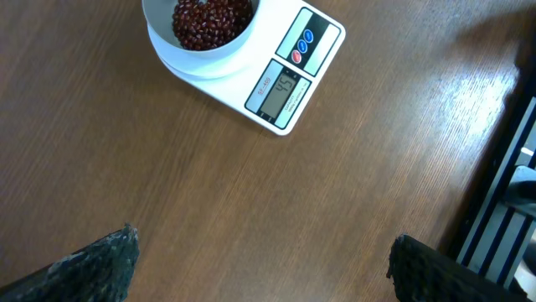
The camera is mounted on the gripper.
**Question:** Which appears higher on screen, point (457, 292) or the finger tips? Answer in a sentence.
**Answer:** The finger tips are higher in the shot.

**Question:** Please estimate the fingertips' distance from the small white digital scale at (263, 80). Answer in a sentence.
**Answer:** From the fingertips, the distance to the small white digital scale at (263, 80) comes to 25.4 centimeters.

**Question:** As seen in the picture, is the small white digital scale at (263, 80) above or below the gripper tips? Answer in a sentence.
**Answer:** The small white digital scale at (263, 80) appears above the gripper tips in the picture.

